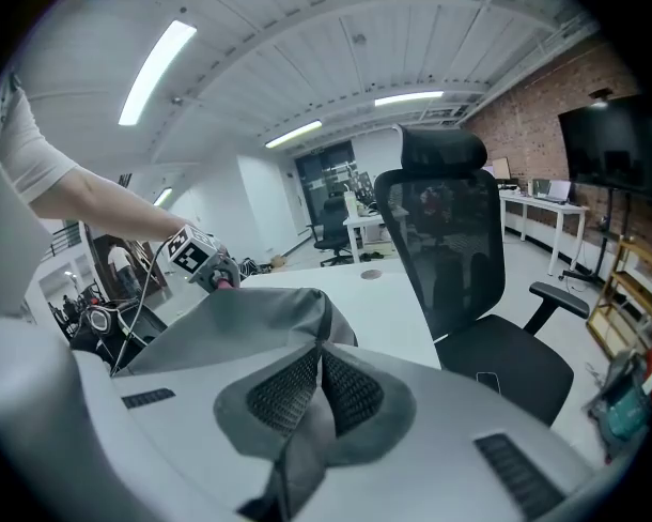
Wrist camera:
Depth to point (x=365, y=158), please. Give it in cm. Number only. Answer: 401
Say the depth of point (x=416, y=188). Give it in cm. Number only. Answer: 38
Which object lies further away from the lens, point (x=299, y=167) or point (x=336, y=261)? Answer: point (x=299, y=167)
From where the camera is, is point (x=246, y=166) the more distant one compared to point (x=377, y=144)? Answer: No
How distant is point (x=336, y=263) from point (x=377, y=144)? Give it in cm. Number only. Answer: 366
How far from the camera would you say point (x=336, y=263) is? Give it in cm. Number only. Answer: 246
need distance point (x=336, y=261) to point (x=246, y=166)
Give it in cm. Number only. Answer: 264
